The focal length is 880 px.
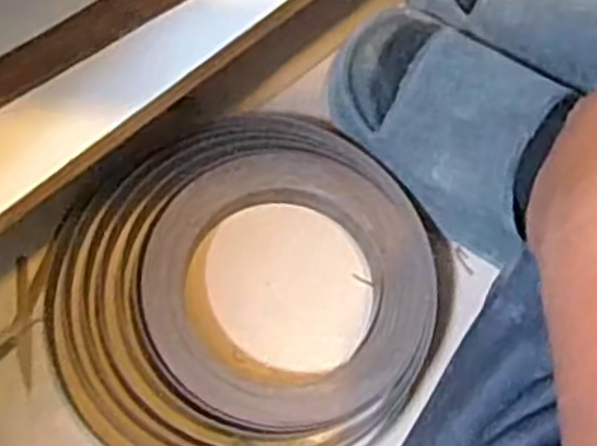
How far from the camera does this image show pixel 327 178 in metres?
0.594

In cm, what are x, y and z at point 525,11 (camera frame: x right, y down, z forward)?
(14.8, -13.9, 59.1)

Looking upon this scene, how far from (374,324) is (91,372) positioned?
18.7 cm

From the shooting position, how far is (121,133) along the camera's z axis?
48.2cm

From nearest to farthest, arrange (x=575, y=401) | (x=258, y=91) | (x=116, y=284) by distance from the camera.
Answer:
(x=575, y=401)
(x=116, y=284)
(x=258, y=91)

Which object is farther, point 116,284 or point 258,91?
point 258,91

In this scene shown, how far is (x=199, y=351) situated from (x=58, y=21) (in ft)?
0.727

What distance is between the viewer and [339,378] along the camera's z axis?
556 mm

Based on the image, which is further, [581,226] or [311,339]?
[311,339]

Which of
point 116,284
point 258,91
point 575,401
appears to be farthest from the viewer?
point 258,91

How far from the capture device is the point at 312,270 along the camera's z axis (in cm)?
61.8

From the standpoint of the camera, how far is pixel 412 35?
0.601m

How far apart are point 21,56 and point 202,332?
0.682ft

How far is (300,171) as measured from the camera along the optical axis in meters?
0.594

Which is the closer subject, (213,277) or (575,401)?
(575,401)

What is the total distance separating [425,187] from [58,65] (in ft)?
0.819

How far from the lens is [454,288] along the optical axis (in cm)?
60.1

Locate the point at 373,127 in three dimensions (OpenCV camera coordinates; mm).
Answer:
(50, -64, 597)

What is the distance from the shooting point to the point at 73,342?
1.857ft

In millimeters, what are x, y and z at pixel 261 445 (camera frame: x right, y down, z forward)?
(-23, 140, 550)

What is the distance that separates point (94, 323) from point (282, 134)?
0.179 metres

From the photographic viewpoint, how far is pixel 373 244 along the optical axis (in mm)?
583

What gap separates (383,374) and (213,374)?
108 millimetres
